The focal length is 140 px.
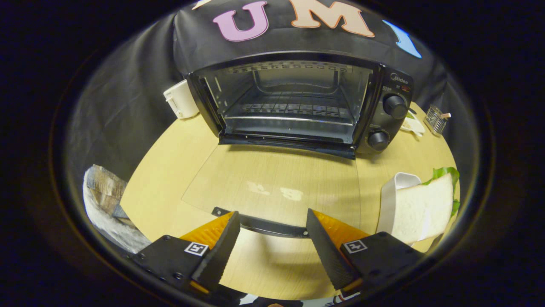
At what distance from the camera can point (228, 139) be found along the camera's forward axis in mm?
285

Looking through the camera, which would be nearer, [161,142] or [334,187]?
[334,187]

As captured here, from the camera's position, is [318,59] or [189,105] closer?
[318,59]

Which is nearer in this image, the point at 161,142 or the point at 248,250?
the point at 248,250

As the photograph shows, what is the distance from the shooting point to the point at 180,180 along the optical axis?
288 millimetres

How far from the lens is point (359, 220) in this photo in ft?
0.59

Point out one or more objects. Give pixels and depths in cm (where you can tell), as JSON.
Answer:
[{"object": "toaster oven", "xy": [298, 102]}, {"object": "table", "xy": [170, 170], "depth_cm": 31.6}, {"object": "small wire basket", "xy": [435, 118]}, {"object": "white dish", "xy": [394, 192]}, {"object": "white box", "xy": [181, 99], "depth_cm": 37.6}]

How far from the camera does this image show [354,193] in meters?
0.21

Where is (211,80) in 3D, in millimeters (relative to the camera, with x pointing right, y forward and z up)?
(-115, 191, 160)

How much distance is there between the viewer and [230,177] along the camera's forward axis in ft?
0.89

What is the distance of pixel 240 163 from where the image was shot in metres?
0.29

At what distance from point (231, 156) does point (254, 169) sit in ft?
0.23

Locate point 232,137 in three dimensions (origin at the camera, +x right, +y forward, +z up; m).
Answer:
(-0.093, 0.286, 0.054)

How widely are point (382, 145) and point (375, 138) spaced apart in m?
0.02

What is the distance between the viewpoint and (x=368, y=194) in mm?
205

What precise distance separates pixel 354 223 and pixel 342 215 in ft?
0.09

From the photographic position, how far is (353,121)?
0.680 feet

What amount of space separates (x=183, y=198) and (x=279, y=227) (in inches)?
8.93
